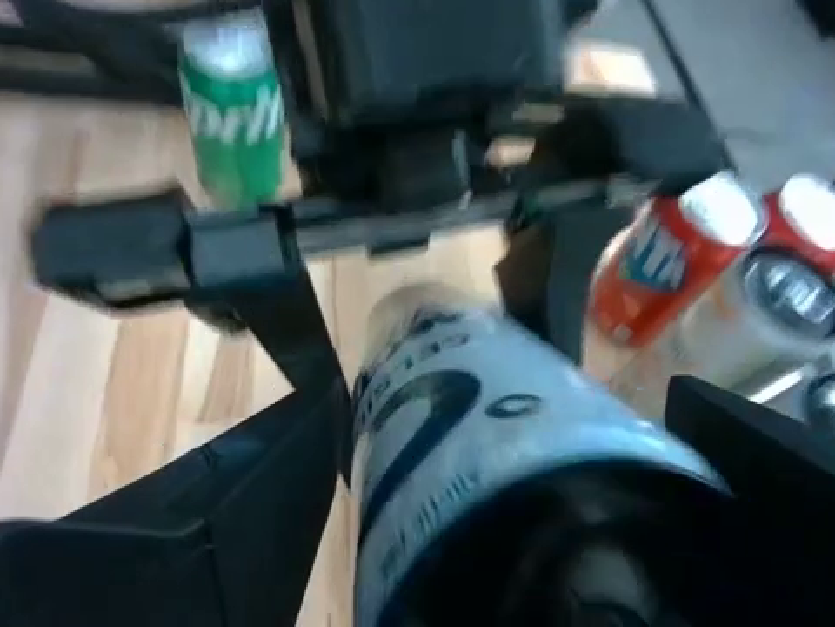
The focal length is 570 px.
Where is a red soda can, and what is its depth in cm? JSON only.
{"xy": [696, 229], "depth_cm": 31.4}
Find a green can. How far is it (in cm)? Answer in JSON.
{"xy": [228, 70], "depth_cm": 35.6}
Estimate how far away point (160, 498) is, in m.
0.062
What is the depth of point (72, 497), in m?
0.313
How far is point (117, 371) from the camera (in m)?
0.355
